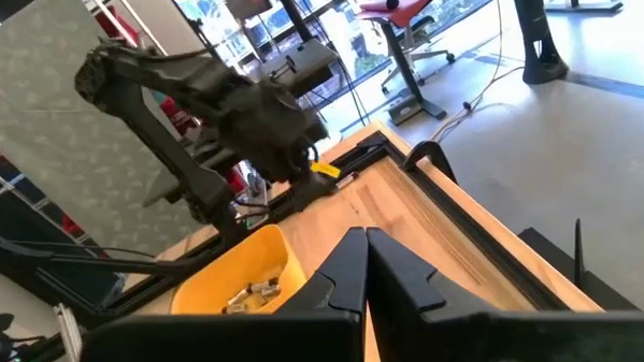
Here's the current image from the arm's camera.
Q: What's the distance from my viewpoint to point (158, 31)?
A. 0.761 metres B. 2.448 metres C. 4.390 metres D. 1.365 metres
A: B
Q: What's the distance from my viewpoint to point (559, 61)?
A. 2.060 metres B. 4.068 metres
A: A
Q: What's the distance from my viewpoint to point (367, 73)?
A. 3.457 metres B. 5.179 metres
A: A
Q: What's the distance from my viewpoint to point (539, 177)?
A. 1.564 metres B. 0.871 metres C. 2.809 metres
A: A
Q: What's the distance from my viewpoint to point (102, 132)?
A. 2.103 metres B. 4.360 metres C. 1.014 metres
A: A
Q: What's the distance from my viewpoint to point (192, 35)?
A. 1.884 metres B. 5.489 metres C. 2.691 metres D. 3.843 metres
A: C
